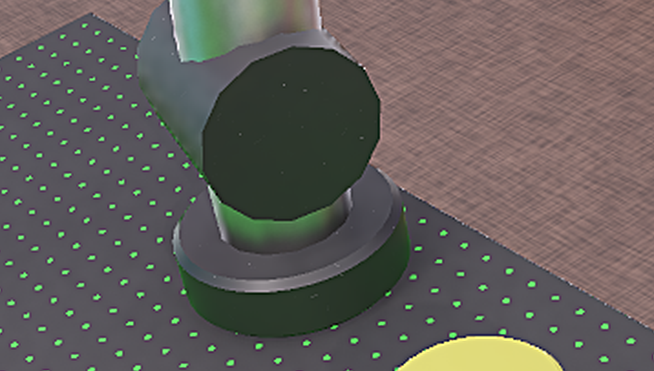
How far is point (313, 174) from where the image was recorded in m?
0.853

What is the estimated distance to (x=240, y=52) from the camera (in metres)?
0.824

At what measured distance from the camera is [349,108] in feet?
2.770

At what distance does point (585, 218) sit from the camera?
203.9 cm

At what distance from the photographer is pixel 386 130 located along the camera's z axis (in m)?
2.268

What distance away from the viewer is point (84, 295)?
952 mm

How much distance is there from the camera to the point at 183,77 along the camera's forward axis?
84.7cm
